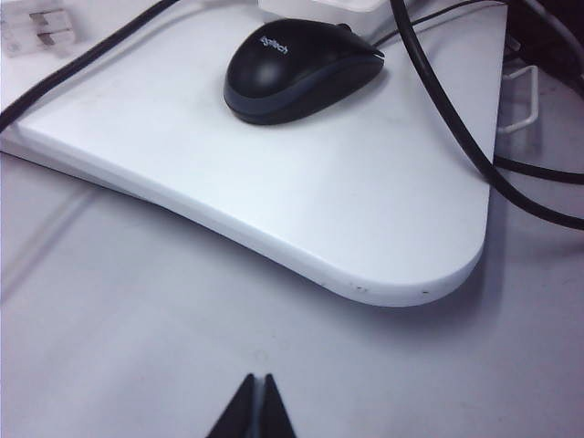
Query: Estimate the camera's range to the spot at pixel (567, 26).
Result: approximately 15.1 inches
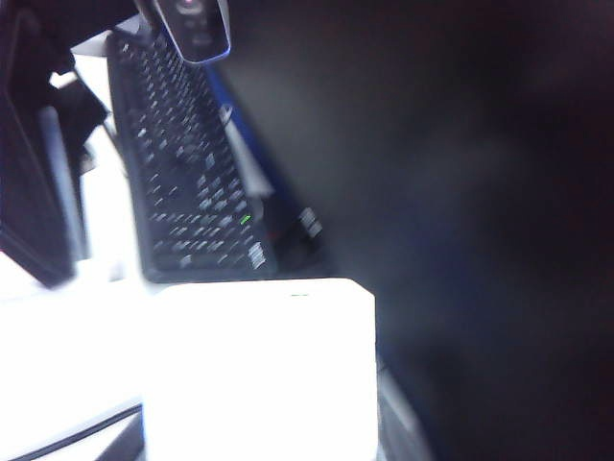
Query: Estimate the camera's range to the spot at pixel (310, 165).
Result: approximately 17.4 inches
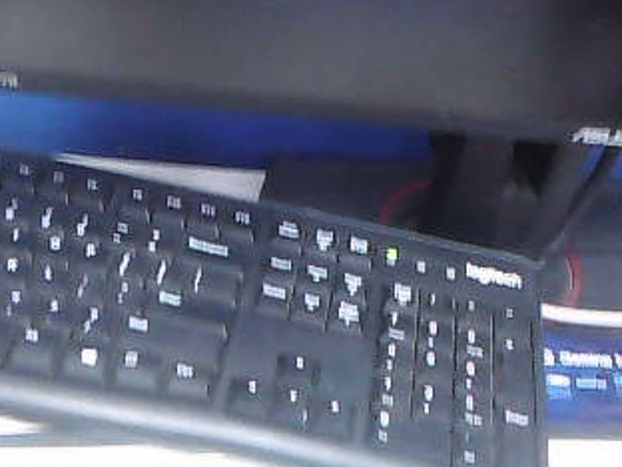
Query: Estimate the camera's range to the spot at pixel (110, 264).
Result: approximately 17.9 inches
